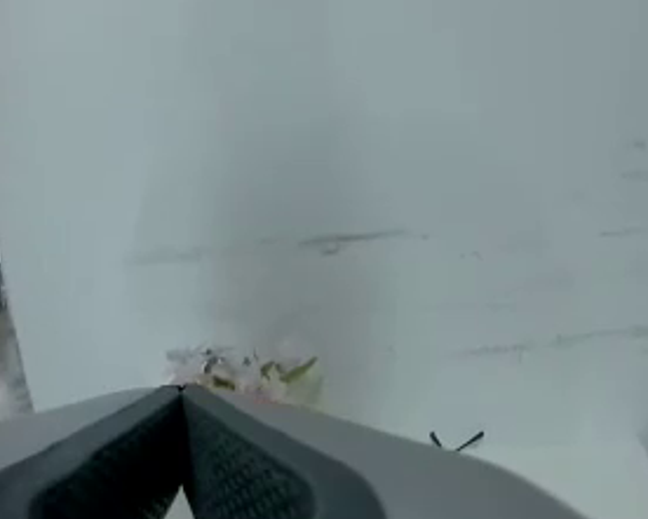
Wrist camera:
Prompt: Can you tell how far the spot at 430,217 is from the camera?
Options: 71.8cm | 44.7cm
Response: 44.7cm

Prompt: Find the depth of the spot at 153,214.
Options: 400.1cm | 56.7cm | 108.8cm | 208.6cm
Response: 56.7cm

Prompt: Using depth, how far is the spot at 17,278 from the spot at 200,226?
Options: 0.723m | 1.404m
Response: 0.723m

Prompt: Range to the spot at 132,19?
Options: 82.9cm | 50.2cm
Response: 50.2cm

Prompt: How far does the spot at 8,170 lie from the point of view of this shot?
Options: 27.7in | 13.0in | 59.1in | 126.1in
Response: 27.7in

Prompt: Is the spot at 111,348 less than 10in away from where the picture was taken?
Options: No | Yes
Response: No

